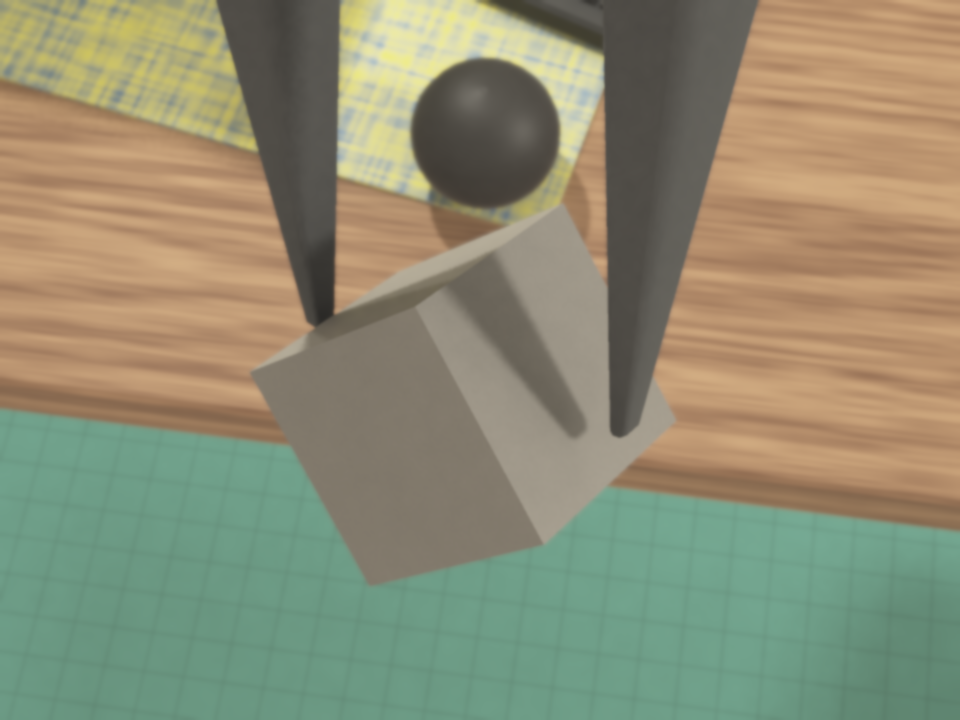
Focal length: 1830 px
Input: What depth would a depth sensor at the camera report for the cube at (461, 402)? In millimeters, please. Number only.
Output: 333
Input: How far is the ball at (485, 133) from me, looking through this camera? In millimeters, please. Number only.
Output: 657
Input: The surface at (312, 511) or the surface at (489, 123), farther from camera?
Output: surface at (312, 511)
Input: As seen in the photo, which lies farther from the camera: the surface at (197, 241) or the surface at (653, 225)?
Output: surface at (197, 241)
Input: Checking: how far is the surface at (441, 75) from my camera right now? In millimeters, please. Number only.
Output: 673
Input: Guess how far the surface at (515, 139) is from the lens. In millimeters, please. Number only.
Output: 660
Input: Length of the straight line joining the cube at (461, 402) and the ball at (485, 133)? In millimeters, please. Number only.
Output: 336
